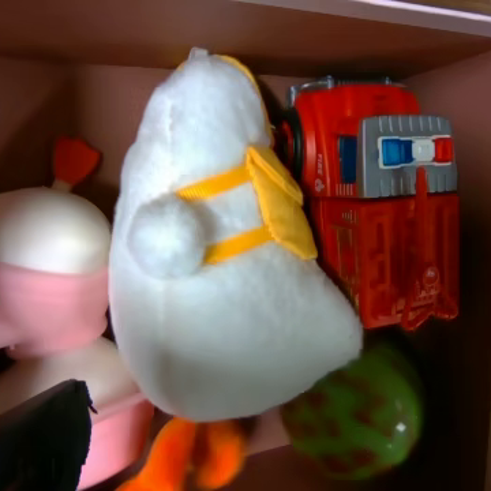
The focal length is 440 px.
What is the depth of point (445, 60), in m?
0.171
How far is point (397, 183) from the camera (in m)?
0.154
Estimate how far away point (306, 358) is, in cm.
14.9
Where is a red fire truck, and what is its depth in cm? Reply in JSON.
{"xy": [366, 150], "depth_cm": 15.1}
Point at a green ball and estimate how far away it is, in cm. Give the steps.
Pixel: (353, 420)
Edges: (309, 457), (419, 380)
Span in pixels = sqrt((419 - 309)^2 + (457 - 380)^2) = 134 px
True span ≈ 5.6 cm
Depth = focal length * true span / span in pixels = 440 * 5.6 / 134 = 18.4 cm
